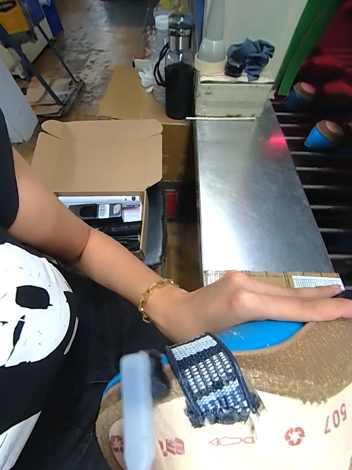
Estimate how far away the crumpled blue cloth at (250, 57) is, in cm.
49.3
